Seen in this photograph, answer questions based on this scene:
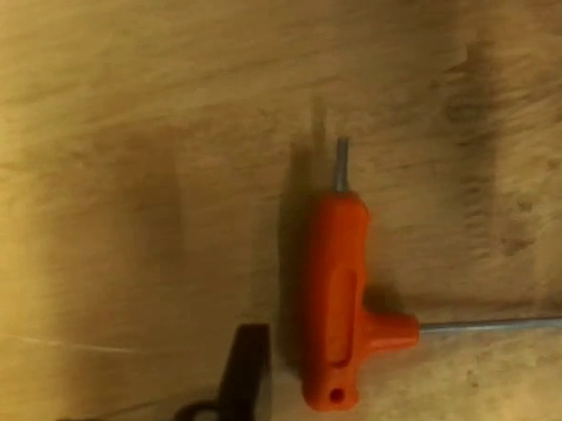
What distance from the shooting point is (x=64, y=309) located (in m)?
0.18

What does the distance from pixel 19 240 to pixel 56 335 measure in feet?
0.09

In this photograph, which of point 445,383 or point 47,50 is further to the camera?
point 445,383

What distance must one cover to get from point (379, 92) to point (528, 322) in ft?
0.26

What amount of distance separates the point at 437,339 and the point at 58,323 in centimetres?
10.2

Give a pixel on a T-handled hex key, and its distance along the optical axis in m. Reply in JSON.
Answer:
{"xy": [336, 294], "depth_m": 0.169}

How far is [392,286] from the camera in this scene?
0.603 ft

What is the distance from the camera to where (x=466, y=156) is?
17.6 centimetres

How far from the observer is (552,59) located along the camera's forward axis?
171 mm

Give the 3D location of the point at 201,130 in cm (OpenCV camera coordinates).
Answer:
(-1.9, -1.9, 16.7)

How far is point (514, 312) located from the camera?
0.623 feet

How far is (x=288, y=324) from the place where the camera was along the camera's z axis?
0.602 feet

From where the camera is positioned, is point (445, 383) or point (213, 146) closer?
point (213, 146)

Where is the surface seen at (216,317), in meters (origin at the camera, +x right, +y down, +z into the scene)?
(-0.017, 0.028, 0.181)

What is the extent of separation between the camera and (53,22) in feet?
0.52

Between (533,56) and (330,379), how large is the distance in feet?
0.32

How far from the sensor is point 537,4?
0.17m
